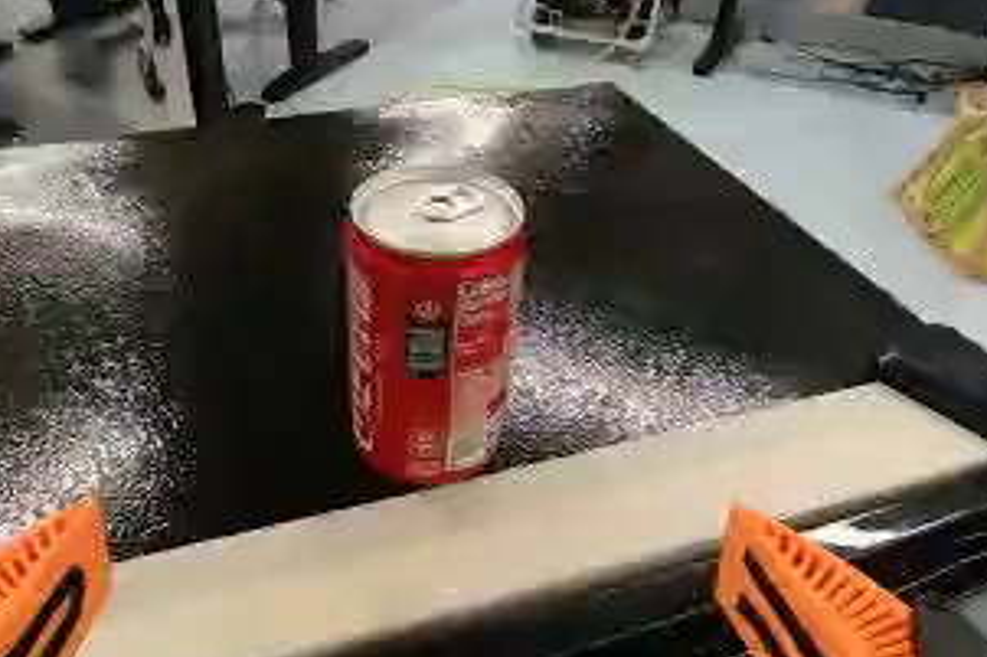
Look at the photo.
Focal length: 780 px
> Give the depth of the red can relative to the camera. Report lengths in centimeters. Number only.
23.2
> What's the minimum gripper opening that fits around the red can? Report lengths in centimeters. Number only.
5.5
> From the image, estimate how long the red can really is. Report lengths in centimeters. Number only.
11.0
